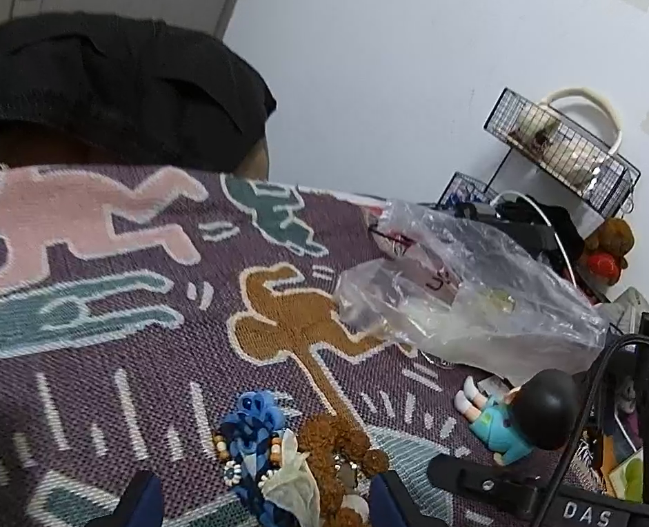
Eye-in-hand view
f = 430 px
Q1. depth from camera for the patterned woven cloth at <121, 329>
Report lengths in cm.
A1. About 25.2 cm from the camera.

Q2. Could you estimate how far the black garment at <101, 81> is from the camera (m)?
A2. The black garment at <101, 81> sits about 0.484 m away.

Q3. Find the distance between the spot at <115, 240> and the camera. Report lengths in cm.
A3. Close to 32.8 cm.

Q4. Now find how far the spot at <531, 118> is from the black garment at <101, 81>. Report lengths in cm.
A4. roughly 68.2 cm

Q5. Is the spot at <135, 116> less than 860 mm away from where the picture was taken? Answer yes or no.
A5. yes

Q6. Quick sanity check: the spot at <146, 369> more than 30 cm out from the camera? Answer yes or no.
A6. no

